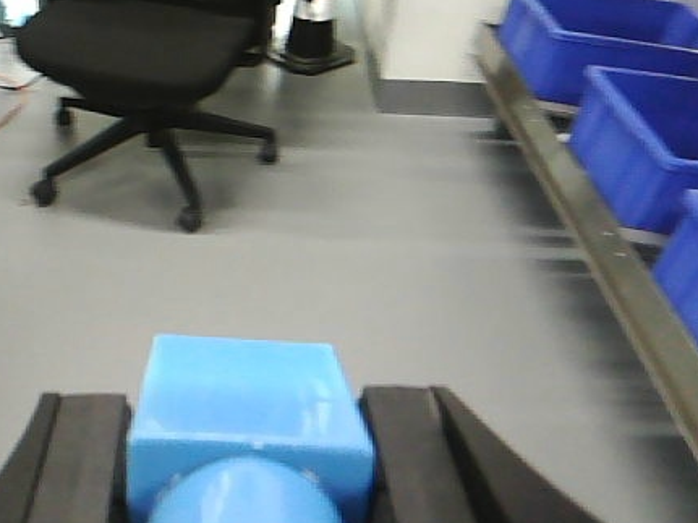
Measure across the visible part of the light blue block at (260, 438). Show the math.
Physical size ~ 3.0 cm
Opposite edges: (130, 431), (371, 444)
Size in the image = sqrt((371 - 130)**2 + (444 - 431)**2) = 241 px
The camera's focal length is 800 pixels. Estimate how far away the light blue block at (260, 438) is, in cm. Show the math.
Depth = focal length * physical size / size in the image = 800 * 3.0 / 241 = 10.0 cm
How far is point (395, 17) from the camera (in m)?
2.20
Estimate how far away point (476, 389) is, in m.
1.55
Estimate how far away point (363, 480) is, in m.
0.10
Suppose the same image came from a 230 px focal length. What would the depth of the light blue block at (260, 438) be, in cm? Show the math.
Depth = focal length * physical size / size in the image = 230 * 3.0 / 241 = 2.9 cm
